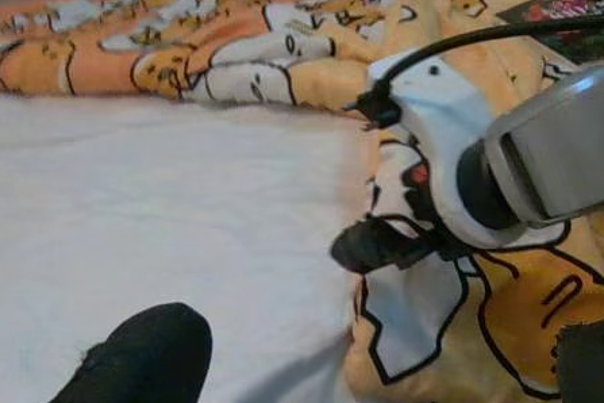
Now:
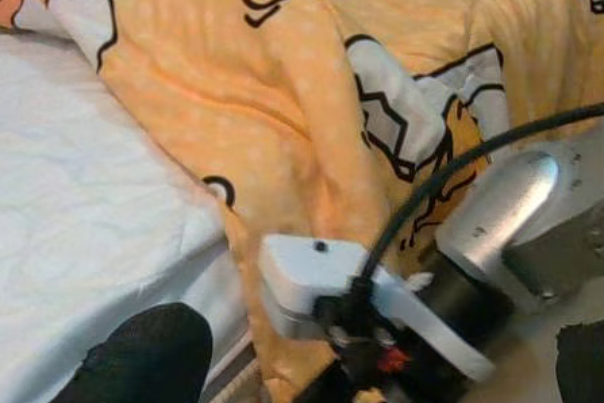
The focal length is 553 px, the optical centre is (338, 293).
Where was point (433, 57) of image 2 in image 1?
hidden
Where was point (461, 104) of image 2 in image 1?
out of view
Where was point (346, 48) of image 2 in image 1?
hidden
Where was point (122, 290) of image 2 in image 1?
[288, 357]
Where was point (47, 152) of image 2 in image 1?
[221, 221]
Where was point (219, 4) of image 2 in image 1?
hidden
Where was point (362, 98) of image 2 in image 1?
hidden
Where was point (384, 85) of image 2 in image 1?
hidden
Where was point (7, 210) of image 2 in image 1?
[186, 273]
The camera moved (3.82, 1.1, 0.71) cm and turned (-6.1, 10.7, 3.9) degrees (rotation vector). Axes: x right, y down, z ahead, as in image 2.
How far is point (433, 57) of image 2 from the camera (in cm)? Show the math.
Match in image 1: hidden, so can't triangulate
Depth ≈ 51.8 cm
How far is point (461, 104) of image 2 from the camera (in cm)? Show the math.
Match in image 1: out of view, so can't triangulate
Depth ≈ 52.6 cm
